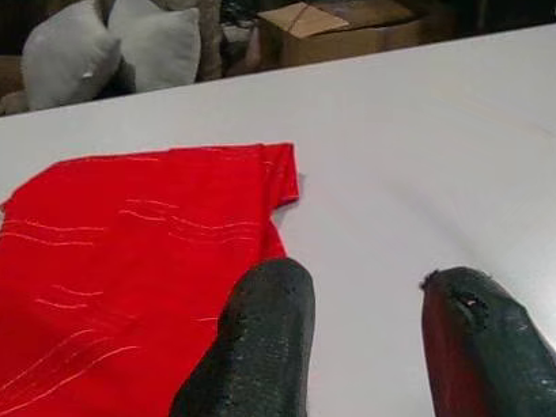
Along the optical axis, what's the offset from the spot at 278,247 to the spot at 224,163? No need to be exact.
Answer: 6 cm.
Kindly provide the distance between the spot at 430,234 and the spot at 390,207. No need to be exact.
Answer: 4 cm.
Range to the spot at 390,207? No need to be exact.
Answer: 39 cm.
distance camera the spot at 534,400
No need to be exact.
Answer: 6 cm.
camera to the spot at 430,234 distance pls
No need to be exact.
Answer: 35 cm.
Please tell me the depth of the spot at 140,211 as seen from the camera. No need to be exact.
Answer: 37 cm.
